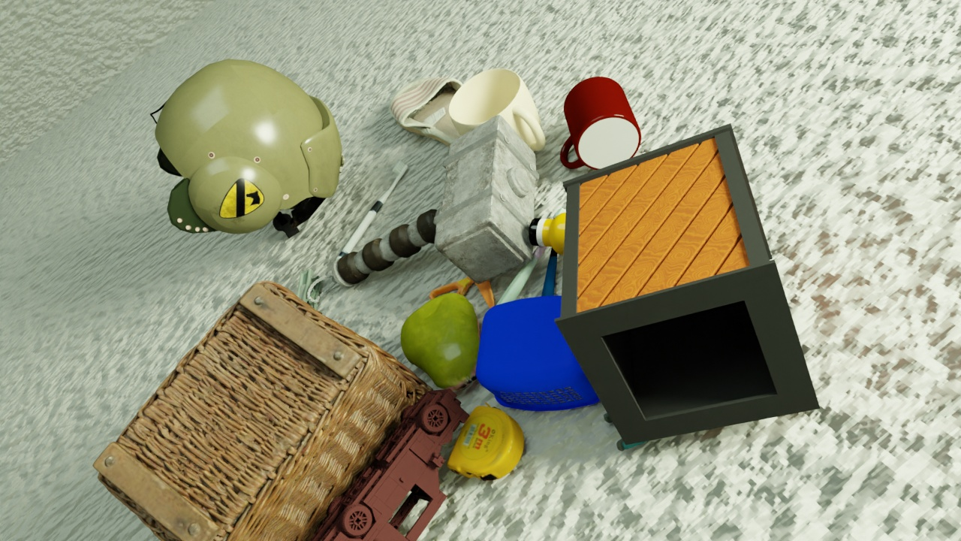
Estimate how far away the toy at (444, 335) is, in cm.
69.7
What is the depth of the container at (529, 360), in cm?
61.7
